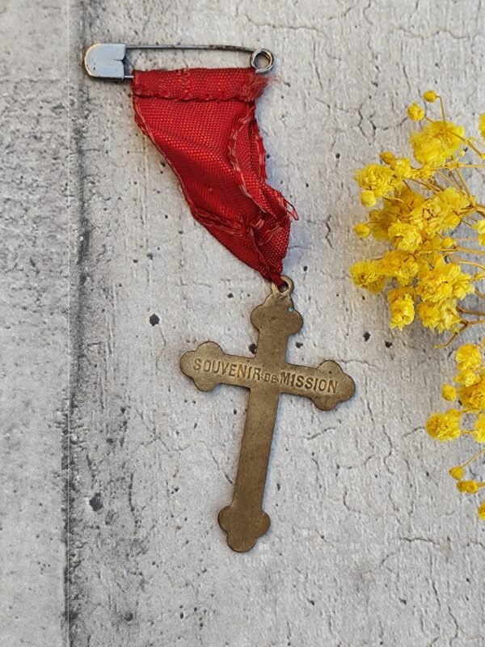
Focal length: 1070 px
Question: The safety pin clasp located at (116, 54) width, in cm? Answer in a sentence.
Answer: The safety pin clasp located at (116, 54) measures 0.6 centimeters across.

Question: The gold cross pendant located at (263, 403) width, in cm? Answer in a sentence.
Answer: The gold cross pendant located at (263, 403) measures 2.5 centimeters across.

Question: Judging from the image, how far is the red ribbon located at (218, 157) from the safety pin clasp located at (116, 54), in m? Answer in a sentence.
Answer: The Euclidean distance from the red ribbon located at (218, 157) to the safety pin clasp located at (116, 54) measures 0.022 meters.

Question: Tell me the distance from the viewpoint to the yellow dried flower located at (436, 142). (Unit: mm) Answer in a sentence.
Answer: Seen from the camera, the yellow dried flower located at (436, 142) lies at a depth of 147 millimeters.

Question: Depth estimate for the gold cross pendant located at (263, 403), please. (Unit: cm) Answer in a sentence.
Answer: Relative to the camera, the gold cross pendant located at (263, 403) sits at a depth of 16.1 centimeters.

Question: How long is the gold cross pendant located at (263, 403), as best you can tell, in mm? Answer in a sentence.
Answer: Judging from the image, the gold cross pendant located at (263, 403) is about 42 millimeters long.

